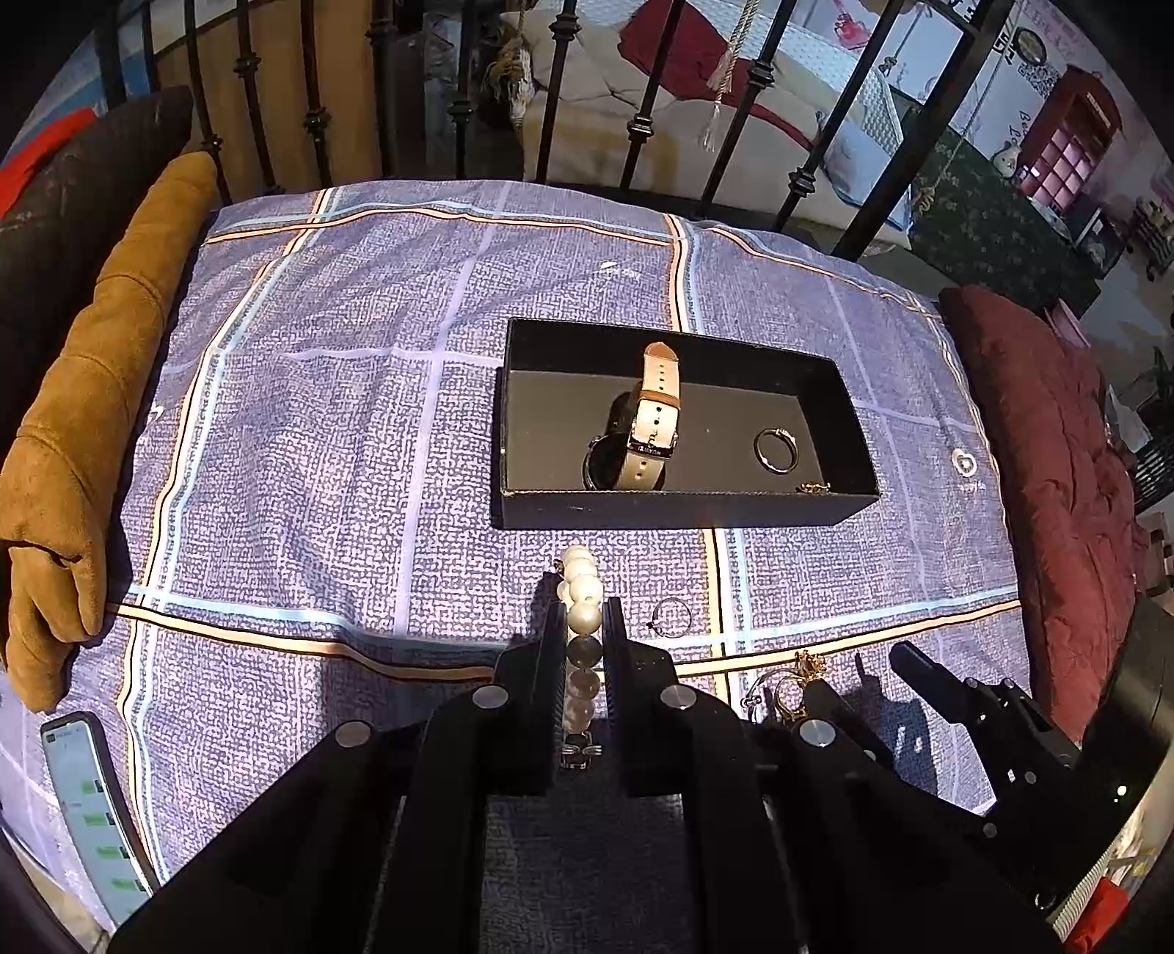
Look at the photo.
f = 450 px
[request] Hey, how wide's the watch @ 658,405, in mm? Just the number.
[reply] 18
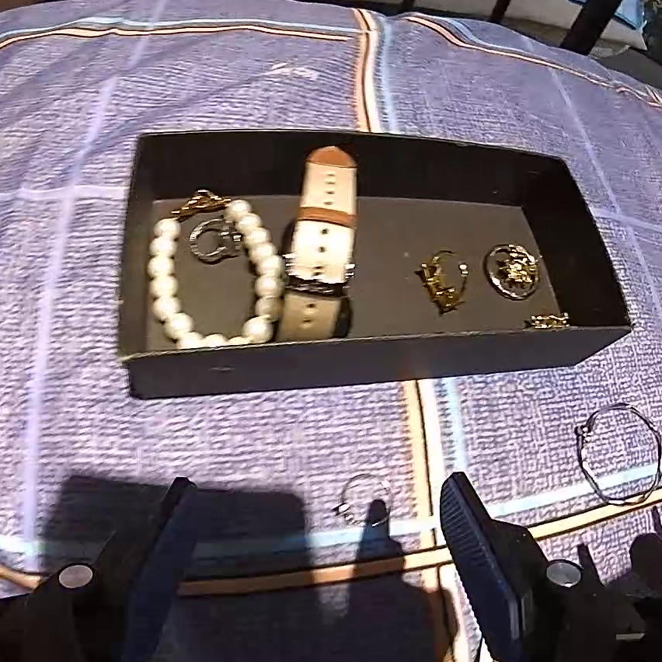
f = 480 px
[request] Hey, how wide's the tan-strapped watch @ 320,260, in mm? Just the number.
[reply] 18
